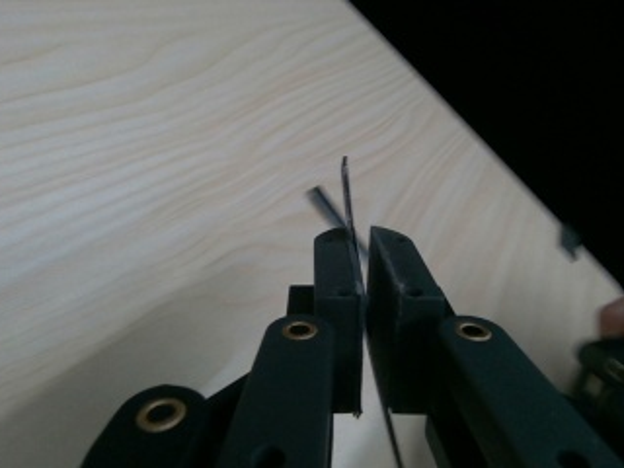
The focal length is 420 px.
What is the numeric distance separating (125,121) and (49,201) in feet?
0.172

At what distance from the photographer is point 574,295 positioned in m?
0.326

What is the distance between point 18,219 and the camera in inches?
5.27

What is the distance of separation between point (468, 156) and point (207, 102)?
24.0 cm

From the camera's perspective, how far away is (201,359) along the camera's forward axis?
0.464 feet

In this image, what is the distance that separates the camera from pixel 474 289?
0.836ft

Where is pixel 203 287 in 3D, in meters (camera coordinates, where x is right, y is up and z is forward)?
(-0.040, -0.020, 0.157)

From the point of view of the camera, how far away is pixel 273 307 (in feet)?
0.553

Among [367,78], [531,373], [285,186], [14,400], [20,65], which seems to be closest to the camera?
[531,373]

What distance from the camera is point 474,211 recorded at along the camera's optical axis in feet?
1.024

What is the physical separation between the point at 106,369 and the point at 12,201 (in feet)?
0.203

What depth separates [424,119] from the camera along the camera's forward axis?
35.3cm

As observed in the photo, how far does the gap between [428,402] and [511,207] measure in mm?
318

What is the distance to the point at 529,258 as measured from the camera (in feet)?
1.044

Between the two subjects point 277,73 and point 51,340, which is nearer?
point 51,340

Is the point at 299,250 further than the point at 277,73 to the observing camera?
No

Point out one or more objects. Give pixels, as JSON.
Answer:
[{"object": "thin handle", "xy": [346, 195]}]

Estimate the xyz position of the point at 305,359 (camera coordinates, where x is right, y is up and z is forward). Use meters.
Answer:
(-0.001, -0.018, 0.062)
